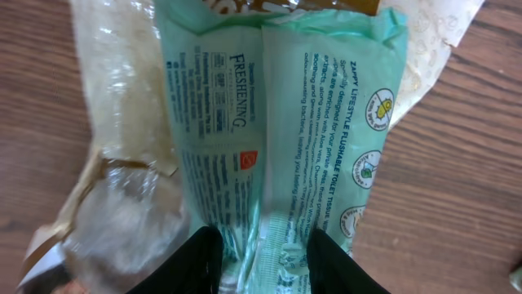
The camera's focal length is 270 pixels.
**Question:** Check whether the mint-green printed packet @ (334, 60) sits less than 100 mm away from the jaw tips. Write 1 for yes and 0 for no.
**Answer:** 1

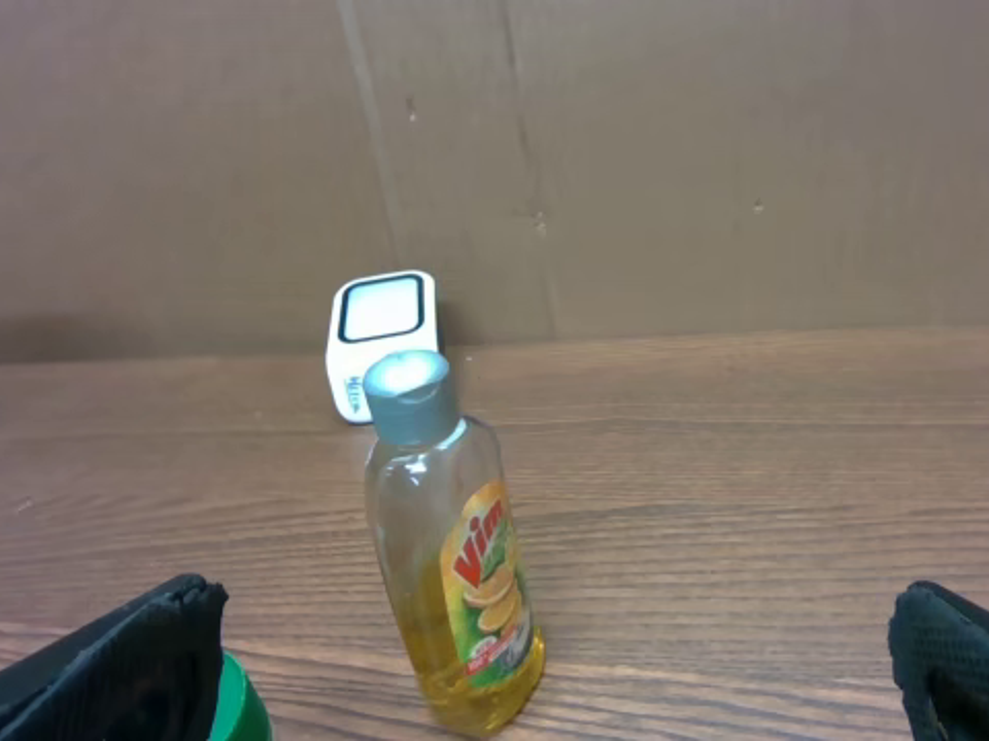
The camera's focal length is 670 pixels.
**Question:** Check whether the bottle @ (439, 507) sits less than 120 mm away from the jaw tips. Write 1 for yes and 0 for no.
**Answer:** 0

